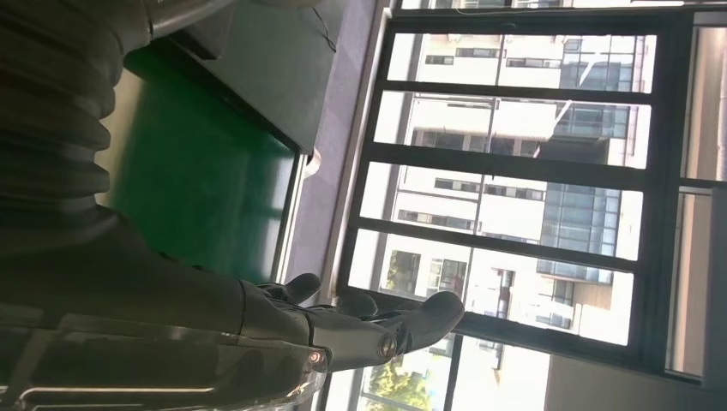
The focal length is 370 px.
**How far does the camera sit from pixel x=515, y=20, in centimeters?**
Around 309.3 centimeters.

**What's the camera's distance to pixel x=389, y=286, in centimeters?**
About 304.8 centimeters.

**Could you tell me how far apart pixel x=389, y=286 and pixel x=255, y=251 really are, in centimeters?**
About 241.5 centimeters, straight-line.

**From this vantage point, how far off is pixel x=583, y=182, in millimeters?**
Depth: 2675 millimeters.

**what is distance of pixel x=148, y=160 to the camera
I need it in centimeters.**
46.9 centimeters, roughly.

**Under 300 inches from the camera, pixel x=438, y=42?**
Yes.

